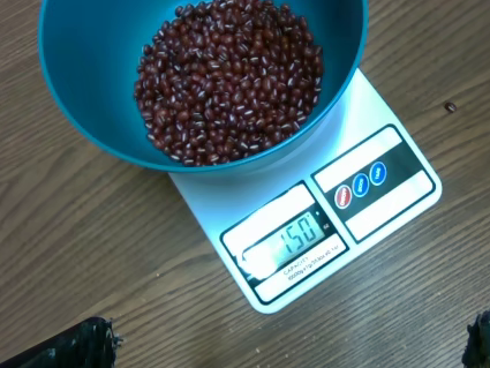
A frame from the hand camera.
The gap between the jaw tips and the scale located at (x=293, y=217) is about 157 millimeters.
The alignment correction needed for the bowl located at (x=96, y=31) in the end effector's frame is 117 millimeters left and 69 millimeters up.
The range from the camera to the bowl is 217 millimeters.
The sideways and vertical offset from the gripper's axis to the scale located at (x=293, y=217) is 2 millimeters left and 44 millimeters down.
